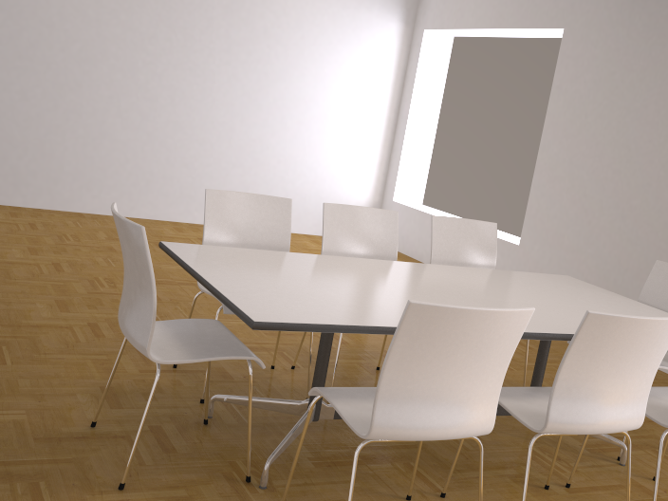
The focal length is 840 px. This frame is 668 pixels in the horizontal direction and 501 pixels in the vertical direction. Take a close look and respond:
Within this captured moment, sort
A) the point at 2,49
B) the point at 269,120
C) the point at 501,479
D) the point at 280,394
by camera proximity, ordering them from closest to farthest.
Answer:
the point at 501,479 → the point at 280,394 → the point at 2,49 → the point at 269,120

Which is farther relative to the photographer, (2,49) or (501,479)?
(2,49)

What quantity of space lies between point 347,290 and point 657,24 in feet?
13.7

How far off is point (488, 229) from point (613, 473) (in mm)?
1683

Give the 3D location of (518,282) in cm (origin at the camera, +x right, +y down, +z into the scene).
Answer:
(95, 16, 432)

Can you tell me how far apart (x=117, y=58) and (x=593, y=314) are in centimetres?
647

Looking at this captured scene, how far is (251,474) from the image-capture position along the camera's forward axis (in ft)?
10.7

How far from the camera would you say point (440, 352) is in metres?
2.56

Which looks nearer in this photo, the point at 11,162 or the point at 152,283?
the point at 152,283

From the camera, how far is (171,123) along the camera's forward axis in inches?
335

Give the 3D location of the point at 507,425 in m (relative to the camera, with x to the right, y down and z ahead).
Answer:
(0.89, 0.90, 4.31)

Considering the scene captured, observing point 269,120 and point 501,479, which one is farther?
point 269,120

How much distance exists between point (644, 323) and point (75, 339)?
2.96 metres

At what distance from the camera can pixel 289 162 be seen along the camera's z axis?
30.0ft

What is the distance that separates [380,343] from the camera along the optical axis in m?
5.44

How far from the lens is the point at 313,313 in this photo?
116 inches

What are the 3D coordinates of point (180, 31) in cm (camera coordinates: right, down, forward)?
(-151, -216, 834)

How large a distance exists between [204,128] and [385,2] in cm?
247

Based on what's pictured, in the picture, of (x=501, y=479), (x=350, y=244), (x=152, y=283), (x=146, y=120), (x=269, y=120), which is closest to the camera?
(x=152, y=283)

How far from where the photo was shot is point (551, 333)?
328cm

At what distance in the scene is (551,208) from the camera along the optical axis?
7172 mm

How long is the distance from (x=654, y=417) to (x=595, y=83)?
4.15 m

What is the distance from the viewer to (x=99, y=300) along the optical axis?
534 cm
